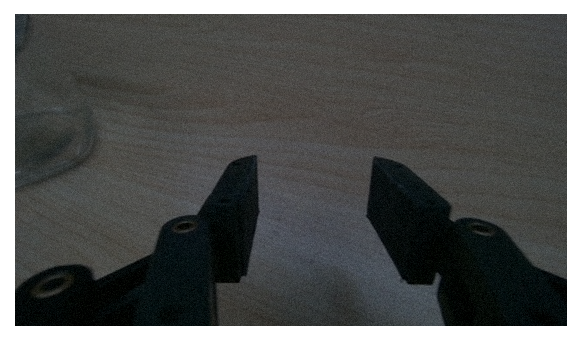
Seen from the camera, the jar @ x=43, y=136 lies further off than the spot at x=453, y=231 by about 0.117 metres.
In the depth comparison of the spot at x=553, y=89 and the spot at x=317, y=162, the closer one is the spot at x=317, y=162.
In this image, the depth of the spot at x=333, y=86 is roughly 0.212 metres.
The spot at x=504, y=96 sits 0.203 metres from the camera.
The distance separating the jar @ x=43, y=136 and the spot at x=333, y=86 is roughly 0.202 metres.
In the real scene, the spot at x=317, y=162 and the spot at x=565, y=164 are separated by 0.142 metres, point to point.
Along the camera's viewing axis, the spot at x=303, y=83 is 0.215 metres out.
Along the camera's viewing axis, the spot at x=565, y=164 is 0.163 metres out.
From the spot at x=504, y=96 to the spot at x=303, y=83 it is 0.145 metres.
